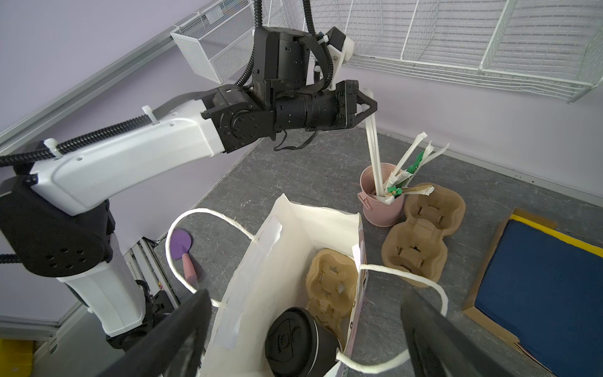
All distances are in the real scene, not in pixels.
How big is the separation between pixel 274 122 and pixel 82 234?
25.5 centimetres

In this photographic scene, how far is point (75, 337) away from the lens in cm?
57.0

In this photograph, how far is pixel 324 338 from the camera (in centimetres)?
33.2

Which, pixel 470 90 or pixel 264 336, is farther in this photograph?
pixel 470 90

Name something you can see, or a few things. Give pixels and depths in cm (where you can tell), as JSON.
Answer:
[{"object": "pink cup", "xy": [380, 209], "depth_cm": 45.7}, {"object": "paper bag", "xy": [261, 261], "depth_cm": 29.2}, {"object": "wrapped straw", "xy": [374, 153]}]

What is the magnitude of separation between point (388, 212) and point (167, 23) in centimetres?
69.4

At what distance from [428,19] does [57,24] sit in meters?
0.734

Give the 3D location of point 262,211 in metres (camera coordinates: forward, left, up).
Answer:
(0.634, 0.127, -0.086)

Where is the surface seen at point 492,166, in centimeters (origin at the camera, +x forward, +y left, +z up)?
(52.5, -46.7, 3.3)

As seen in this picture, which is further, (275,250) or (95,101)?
(95,101)

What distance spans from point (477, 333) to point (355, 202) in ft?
1.053

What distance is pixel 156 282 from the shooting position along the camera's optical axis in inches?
23.53

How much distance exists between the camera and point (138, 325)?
0.387 metres

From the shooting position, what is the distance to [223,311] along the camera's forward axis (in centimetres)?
24.4

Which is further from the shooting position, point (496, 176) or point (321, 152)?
point (321, 152)

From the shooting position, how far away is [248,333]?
28.8 centimetres

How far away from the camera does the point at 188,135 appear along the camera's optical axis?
25.0 centimetres

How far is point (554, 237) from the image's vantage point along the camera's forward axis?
378mm
